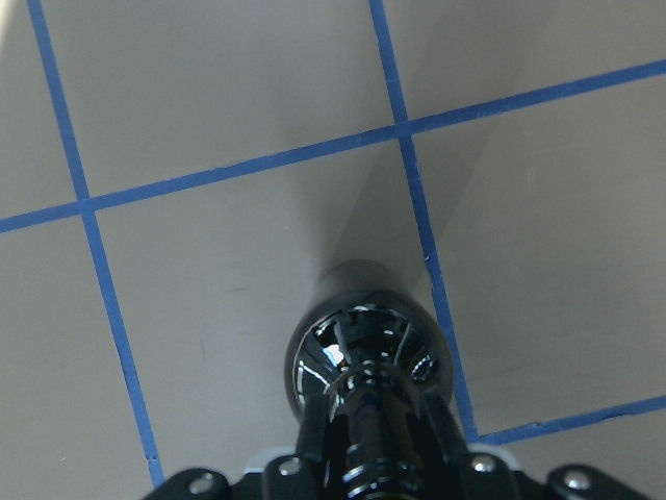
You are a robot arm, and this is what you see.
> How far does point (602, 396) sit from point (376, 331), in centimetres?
~25.9 cm.
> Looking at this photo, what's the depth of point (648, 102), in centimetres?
~34.0 cm.
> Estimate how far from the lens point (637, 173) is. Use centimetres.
~34.4 cm.
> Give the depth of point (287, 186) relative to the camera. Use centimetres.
~35.1 cm.
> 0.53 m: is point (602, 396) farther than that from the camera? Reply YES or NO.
NO.
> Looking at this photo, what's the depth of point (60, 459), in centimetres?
~37.2 cm.
